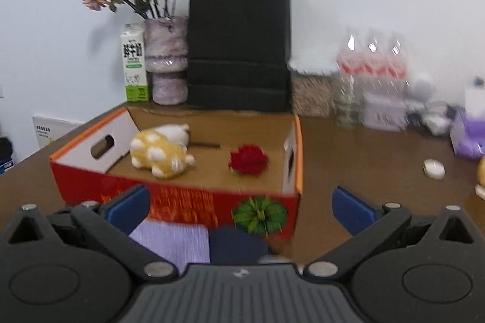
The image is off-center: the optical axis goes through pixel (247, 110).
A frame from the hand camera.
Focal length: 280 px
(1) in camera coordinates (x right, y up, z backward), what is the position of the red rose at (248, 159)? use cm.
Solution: (0.9, -5.8, -42.1)
